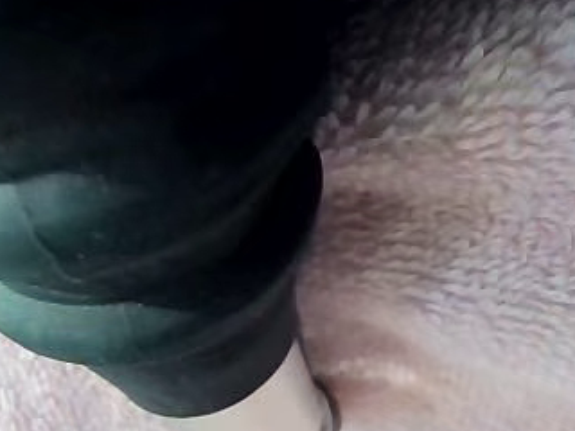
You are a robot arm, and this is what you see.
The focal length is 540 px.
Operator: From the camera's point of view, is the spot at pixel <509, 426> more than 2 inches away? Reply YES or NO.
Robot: YES
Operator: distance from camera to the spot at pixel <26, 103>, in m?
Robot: 0.044
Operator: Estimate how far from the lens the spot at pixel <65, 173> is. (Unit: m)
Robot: 0.050
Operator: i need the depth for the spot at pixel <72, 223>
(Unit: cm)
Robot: 5.1
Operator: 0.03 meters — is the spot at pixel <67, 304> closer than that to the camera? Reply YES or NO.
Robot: NO
